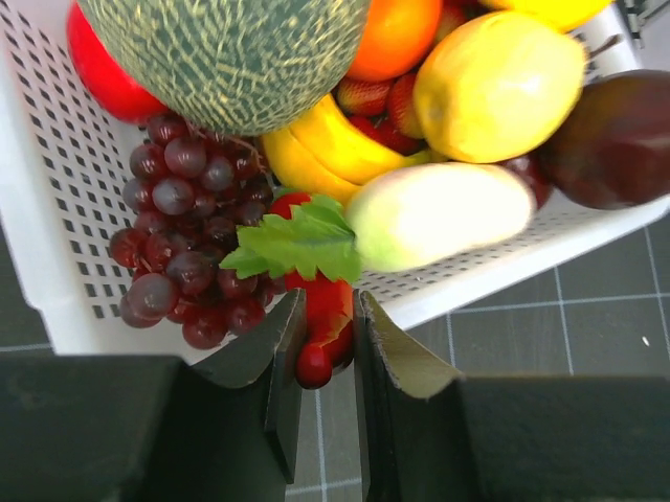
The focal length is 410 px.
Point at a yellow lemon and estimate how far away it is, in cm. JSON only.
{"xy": [497, 85], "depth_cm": 18.9}
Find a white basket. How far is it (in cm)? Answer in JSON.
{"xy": [63, 261], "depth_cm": 16.6}
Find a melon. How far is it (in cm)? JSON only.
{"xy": [231, 52], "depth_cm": 13.6}
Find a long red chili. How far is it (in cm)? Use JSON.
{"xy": [328, 313], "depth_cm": 13.3}
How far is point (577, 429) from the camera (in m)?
0.031
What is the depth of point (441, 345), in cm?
30.5
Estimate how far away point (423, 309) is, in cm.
19.6
